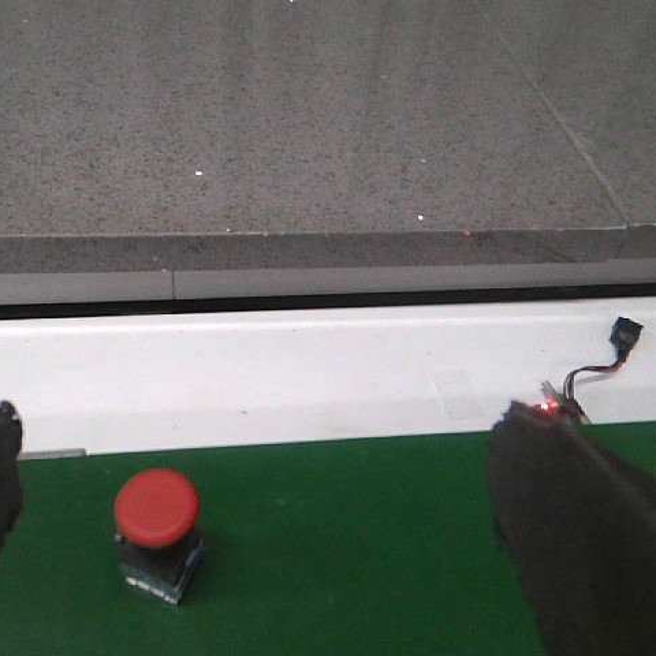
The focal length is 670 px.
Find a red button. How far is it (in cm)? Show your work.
Location: (157, 502)
Edge pixels: (118, 527), (195, 488)
Apparent span = √((195 − 118)² + (527 − 488)²) = 86 px
Actual span ≈ 3.7 cm
Distance = focal length × actual span ÷ apparent span = 670 × 3.7 ÷ 86 = 28.8 cm
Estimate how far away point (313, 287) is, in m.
0.585
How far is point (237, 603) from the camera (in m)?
0.354
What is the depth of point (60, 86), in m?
0.647
